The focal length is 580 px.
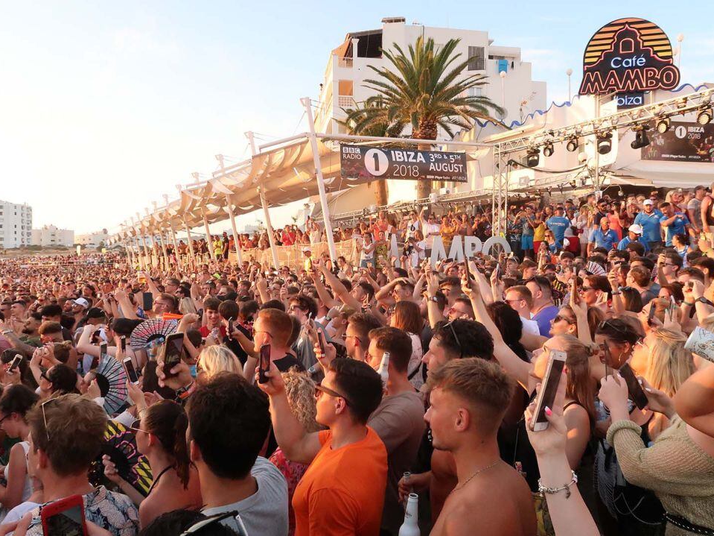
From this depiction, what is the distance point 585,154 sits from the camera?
25.3 m

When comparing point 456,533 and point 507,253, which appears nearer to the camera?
point 456,533

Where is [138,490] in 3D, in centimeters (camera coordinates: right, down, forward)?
(-115, 117, 308)

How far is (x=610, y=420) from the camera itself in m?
3.23

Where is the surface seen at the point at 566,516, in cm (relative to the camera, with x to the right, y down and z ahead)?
(72, 85, 201)

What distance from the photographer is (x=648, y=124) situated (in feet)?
48.4

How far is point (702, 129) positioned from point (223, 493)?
27374mm

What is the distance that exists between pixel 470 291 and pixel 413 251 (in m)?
10.9

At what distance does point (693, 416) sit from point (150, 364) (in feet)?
13.0

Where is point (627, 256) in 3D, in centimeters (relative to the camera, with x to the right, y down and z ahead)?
(474, -21, 1023)

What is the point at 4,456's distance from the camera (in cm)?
438

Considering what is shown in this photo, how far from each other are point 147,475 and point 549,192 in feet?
76.8

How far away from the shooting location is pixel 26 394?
414 centimetres

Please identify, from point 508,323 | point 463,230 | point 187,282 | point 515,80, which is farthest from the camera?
point 515,80

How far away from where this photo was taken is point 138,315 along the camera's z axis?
1146 cm

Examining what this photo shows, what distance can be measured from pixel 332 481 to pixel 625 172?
23.8 metres

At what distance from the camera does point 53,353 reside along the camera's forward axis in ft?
18.9

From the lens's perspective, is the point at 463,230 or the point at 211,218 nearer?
the point at 463,230

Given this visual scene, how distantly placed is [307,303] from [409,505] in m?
4.69

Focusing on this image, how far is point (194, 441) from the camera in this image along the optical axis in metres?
2.47

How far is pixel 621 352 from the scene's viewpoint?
12.8 ft

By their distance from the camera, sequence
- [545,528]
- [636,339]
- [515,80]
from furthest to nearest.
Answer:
[515,80]
[636,339]
[545,528]

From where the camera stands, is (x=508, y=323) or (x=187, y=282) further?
(x=187, y=282)
